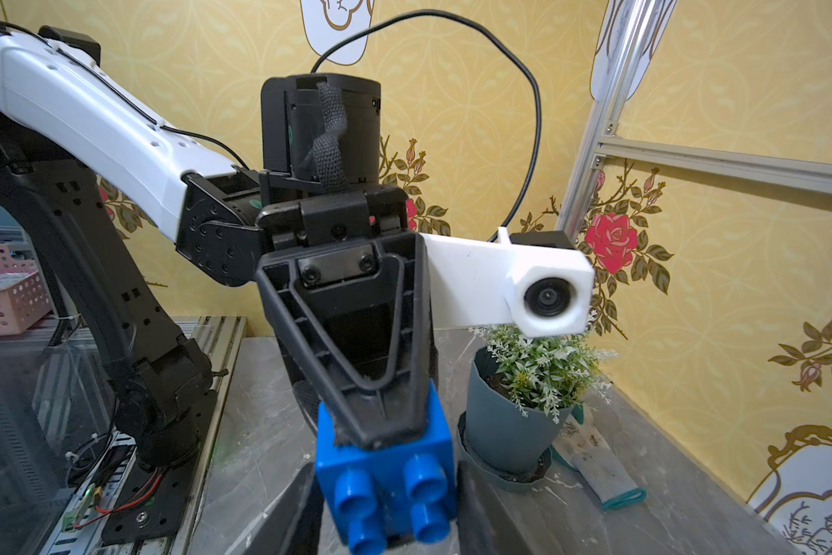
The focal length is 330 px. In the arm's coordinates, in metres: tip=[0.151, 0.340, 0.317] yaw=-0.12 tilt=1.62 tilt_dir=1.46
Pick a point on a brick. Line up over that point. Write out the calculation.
Brick: at (385, 483)
Going straight down, the gripper lands at: (385, 478)
Offset right in the image ≈ -0.002 m
Offset up in the image ≈ -0.011 m
Image right, in the arm's axes = (cos(yaw), sin(yaw)) = (cos(-0.12), sin(-0.12)) = (0.993, -0.120)
Image up, in the arm's axes = (-sin(yaw), cos(yaw)) = (0.120, 0.993)
Move = offset right * image right + offset up * image up = -0.002 * (0.993, -0.120) + (-0.011) * (0.120, 0.993) = (-0.003, -0.011) m
Goal = tip + move = (0.151, 0.340) + (-0.003, -0.011) = (0.148, 0.329) m
Distance to move = sqrt((-0.003)^2 + (-0.011)^2) = 0.011 m
Lined up to begin with (within 0.02 m)? 0.011 < 0.02, so yes
